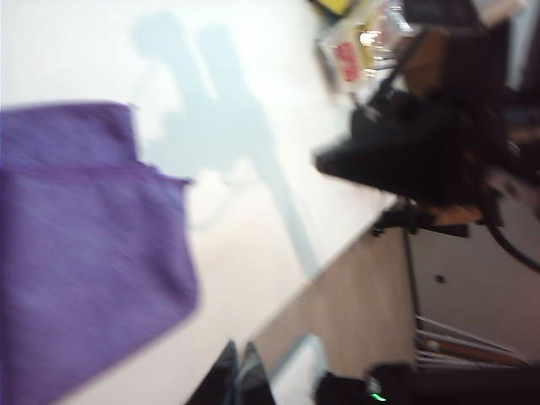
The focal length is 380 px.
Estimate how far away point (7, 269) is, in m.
0.20
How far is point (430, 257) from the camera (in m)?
4.35
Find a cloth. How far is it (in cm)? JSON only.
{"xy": [85, 254], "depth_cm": 24.3}
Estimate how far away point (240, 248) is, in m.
0.42
